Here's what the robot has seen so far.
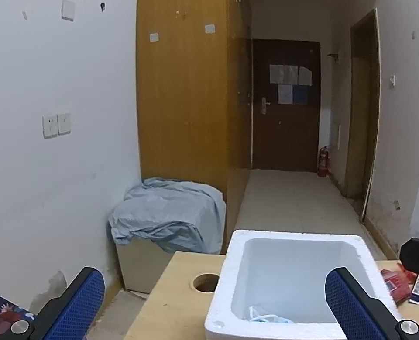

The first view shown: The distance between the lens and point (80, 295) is 8 centimetres.
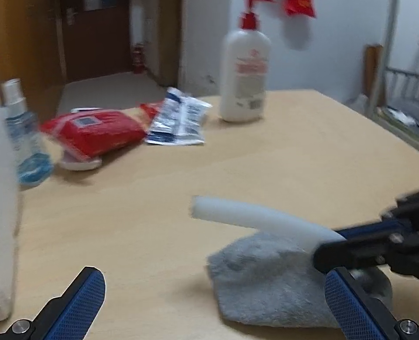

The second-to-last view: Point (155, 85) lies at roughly 164 centimetres from the camera.
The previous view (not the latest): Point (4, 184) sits 72 centimetres from the camera.
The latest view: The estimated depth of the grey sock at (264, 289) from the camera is 16 centimetres.
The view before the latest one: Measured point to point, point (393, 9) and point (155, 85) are 191 centimetres apart.
